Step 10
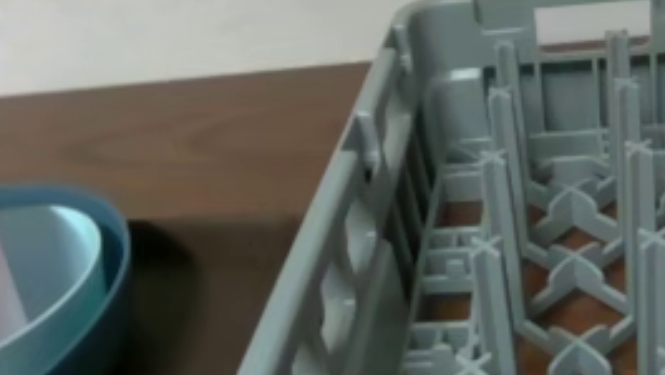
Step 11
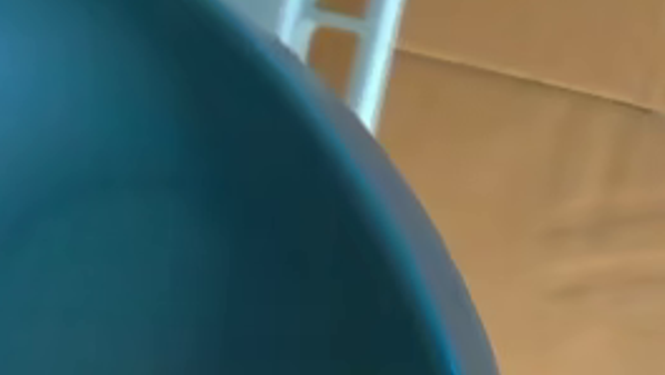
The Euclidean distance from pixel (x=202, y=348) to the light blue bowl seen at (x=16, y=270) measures 35 mm.
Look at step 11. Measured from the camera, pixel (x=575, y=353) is 427 mm away.
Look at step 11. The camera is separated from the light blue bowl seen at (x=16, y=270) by 142 mm.
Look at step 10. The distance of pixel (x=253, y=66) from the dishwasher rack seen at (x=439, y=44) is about 251 mm.
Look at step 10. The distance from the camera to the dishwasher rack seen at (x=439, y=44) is 436 mm.
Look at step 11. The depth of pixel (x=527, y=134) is 439 mm.
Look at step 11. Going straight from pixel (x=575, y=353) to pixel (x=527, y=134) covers 122 mm.
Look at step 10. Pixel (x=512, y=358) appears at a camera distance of 278 mm.
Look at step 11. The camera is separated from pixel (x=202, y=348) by 130 mm.
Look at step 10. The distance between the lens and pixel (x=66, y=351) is 331 mm.
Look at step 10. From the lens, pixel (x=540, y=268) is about 375 mm away.
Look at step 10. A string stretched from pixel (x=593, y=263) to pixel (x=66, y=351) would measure 219 mm.
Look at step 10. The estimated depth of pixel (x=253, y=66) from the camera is 658 mm.
